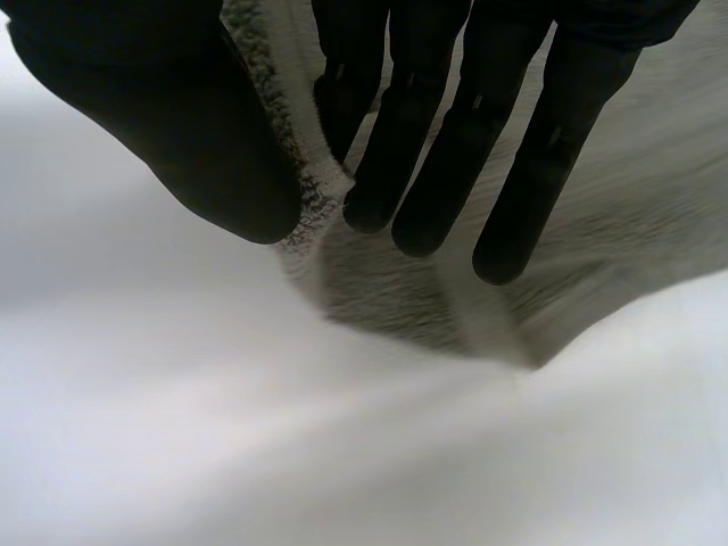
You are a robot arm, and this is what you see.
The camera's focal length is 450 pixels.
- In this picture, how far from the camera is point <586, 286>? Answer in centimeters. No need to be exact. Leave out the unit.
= 21
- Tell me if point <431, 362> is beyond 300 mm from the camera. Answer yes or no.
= No
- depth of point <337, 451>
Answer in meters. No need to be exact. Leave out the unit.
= 0.19
